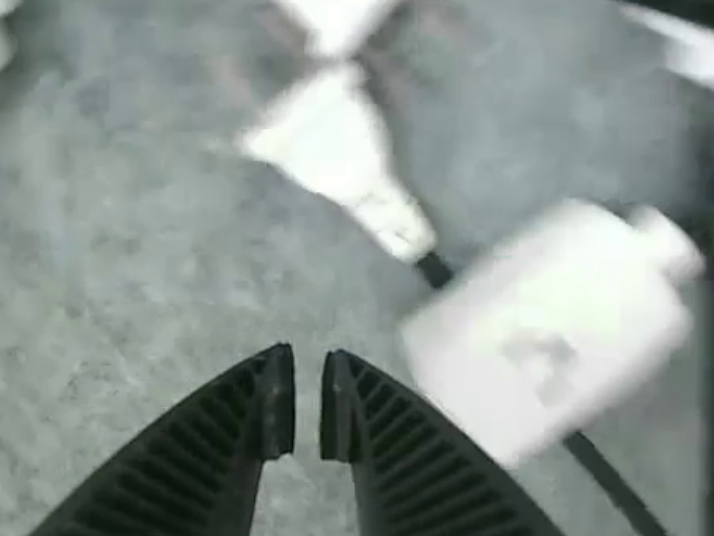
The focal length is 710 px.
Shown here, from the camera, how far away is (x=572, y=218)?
14.3 centimetres

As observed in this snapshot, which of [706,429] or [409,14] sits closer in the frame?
[409,14]

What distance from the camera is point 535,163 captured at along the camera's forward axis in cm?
14.5

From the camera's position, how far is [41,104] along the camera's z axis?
0.139 metres

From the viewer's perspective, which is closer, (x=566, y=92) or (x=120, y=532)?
(x=120, y=532)

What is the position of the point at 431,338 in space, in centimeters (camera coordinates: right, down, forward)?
(1.5, 1.4, 14.2)

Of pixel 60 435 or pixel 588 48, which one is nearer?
pixel 588 48

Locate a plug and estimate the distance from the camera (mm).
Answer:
(339, 150), 131 mm

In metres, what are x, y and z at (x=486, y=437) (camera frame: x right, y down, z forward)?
(0.026, 0.034, 0.145)

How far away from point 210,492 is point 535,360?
0.071m

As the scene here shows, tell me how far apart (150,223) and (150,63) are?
0.033 meters

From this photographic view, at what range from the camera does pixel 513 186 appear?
0.147 m

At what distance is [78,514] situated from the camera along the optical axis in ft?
0.281

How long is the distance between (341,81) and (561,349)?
0.066 metres

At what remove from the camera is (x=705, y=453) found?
0.176 m

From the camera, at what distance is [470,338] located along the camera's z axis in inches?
5.40

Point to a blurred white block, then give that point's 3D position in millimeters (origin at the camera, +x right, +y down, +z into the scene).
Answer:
(555, 327), at (38, 11, 137)

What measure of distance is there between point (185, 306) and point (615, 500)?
112 millimetres

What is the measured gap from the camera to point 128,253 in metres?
0.153
